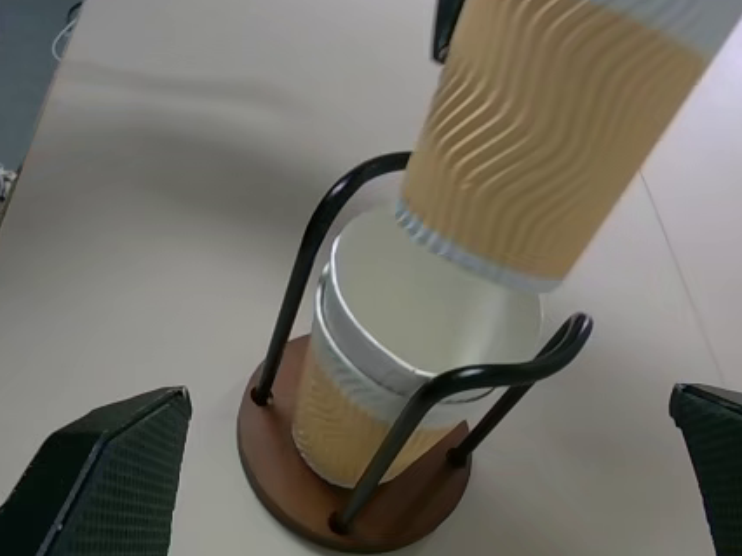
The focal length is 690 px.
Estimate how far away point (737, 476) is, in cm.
8.6
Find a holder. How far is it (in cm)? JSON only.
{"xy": [373, 518], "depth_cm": 28.1}
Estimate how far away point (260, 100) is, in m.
0.415
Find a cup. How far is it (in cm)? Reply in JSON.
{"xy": [594, 21], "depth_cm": 13.9}
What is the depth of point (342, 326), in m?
0.208
